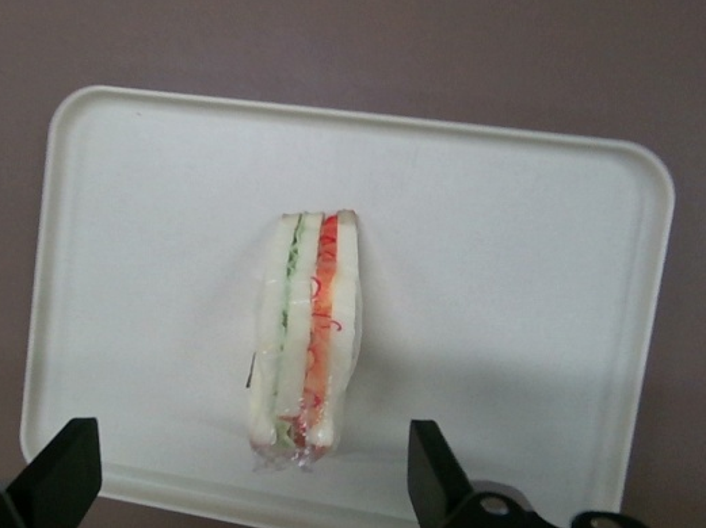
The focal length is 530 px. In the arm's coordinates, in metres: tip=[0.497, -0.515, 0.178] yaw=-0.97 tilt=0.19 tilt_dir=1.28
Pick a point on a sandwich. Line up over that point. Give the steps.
Sandwich: pixel (304, 329)
Where the gripper would land: (293, 364)
Offset right in the picture ≈ 0.004 m
Offset up in the picture ≈ 0.014 m
Picture right, in the arm's axes = (cos(yaw), sin(yaw)) = (cos(-0.97), sin(-0.97)) = (0.565, -0.825)
Picture up, in the arm's axes = (-sin(yaw), cos(yaw)) = (0.825, 0.565)
Move = offset right × picture right + offset up × picture up = 0.004 × (0.565, -0.825) + 0.014 × (0.825, 0.565) = (0.014, 0.005) m
Goal = tip + move = (0.497, -0.515) + (0.014, 0.005) = (0.511, -0.510) m
Length of the move = √(0.014² + 0.005²) = 0.015 m
Lined up to begin with (within 0.02 m)? 0.015 < 0.02, so yes
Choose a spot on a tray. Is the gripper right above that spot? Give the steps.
Tray: pixel (497, 280)
Where the gripper would land: (293, 364)
Offset right in the picture ≈ 0.116 m
Offset up in the picture ≈ 0.035 m
Picture right, in the arm's axes = (cos(yaw), sin(yaw)) = (cos(-0.97), sin(-0.97)) = (0.565, -0.825)
Picture up, in the arm's axes = (-sin(yaw), cos(yaw)) = (0.825, 0.565)
Move = offset right × picture right + offset up × picture up = 0.116 × (0.565, -0.825) + 0.035 × (0.825, 0.565) = (0.094, -0.076) m
Goal = tip + move = (0.497, -0.515) + (0.094, -0.076) = (0.591, -0.591) m
Length of the move = √(0.094² + (-0.076)²) = 0.121 m
Lined up (within 0.02 m)? 0.121 ≥ 0.02, so no
